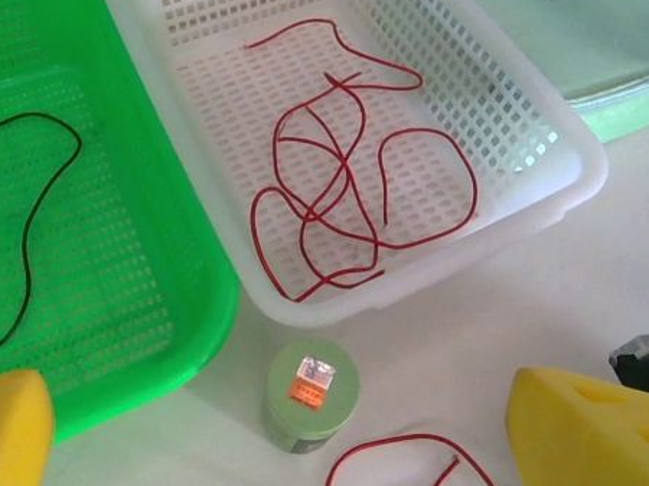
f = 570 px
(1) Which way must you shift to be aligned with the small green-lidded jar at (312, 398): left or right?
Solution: right
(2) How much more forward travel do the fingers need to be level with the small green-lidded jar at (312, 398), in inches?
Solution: 5.8
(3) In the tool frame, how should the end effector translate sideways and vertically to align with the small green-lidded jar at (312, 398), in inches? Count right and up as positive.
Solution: (0.8, -6.0)
